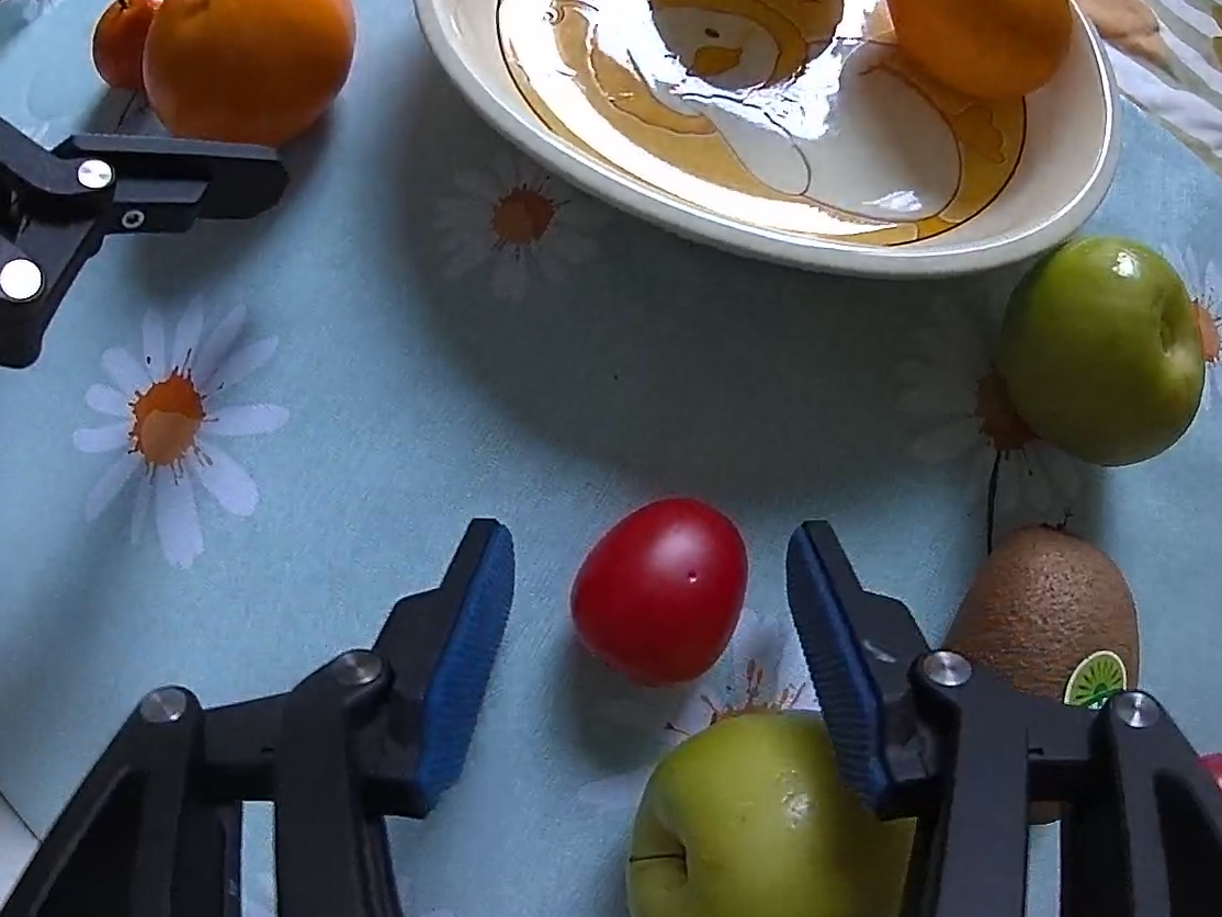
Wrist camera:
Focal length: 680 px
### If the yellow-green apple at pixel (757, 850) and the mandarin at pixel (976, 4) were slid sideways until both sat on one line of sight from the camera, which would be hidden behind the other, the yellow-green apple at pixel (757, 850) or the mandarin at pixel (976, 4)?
the mandarin

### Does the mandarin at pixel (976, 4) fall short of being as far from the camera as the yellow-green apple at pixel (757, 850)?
no

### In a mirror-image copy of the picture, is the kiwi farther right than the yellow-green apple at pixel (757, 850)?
no

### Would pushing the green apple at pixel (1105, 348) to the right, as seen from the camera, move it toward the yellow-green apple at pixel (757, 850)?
no

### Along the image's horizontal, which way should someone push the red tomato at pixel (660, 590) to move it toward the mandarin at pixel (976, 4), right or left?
right

